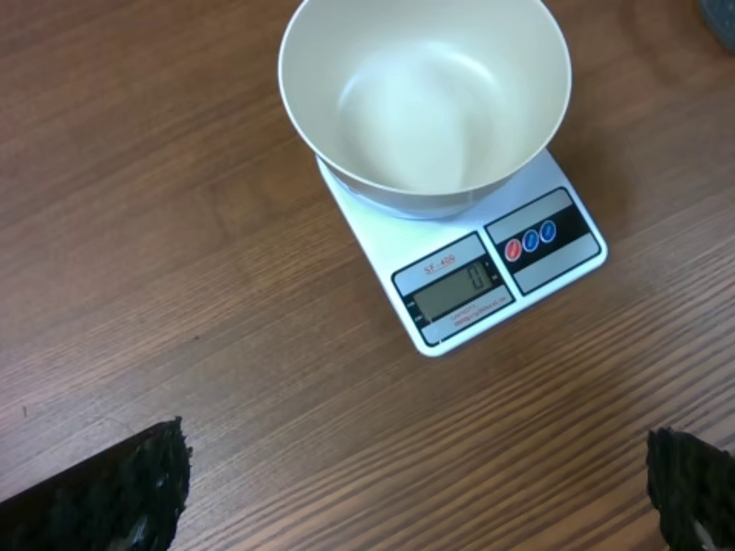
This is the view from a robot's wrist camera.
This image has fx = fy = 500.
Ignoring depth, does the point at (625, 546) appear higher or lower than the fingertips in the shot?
In the shot, the point at (625, 546) appears lower than the fingertips.
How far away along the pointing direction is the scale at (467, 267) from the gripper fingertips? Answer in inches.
Looks like 9.2 inches.
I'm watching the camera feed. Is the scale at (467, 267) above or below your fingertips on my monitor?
In the photo, the scale at (467, 267) is above the fingertips.
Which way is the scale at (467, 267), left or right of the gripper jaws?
For the scale at (467, 267), it's right.
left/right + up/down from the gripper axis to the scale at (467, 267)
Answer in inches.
It's 1.0 inches right and 2.7 inches down.
